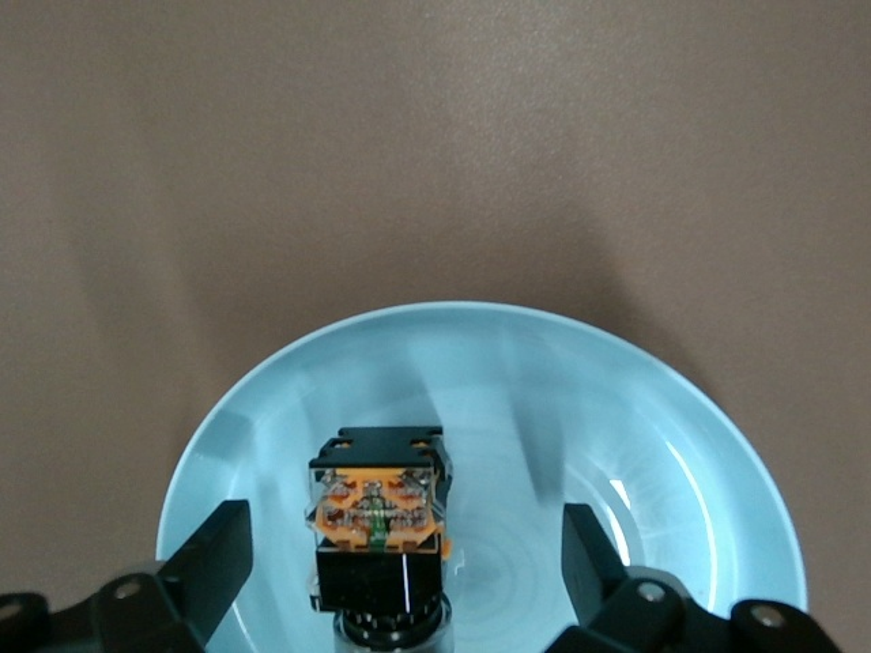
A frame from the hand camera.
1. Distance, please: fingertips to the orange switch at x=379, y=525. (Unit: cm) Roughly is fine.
3 centimeters
